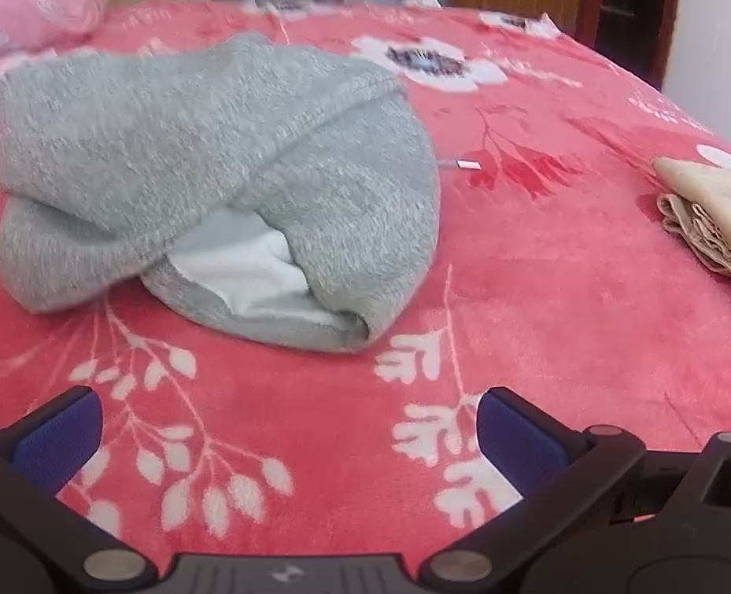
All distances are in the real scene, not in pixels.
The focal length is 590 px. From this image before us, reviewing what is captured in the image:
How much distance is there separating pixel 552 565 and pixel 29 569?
61 millimetres

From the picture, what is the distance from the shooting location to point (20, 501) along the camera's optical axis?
0.067m

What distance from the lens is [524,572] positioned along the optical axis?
0.065m

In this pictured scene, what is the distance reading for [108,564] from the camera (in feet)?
0.193

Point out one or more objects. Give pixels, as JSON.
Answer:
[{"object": "crumpled grey sweater", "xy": [215, 190]}]

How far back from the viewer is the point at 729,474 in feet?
0.273

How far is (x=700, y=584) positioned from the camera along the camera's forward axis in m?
0.056

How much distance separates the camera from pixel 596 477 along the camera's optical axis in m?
0.083

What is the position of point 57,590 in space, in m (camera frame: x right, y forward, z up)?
(-0.033, 0.053, -0.033)

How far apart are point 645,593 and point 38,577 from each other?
6.9cm

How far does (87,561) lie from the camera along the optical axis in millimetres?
59

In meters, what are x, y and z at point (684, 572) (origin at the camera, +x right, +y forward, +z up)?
(0.040, 0.058, -0.033)

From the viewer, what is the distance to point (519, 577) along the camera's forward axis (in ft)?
0.212
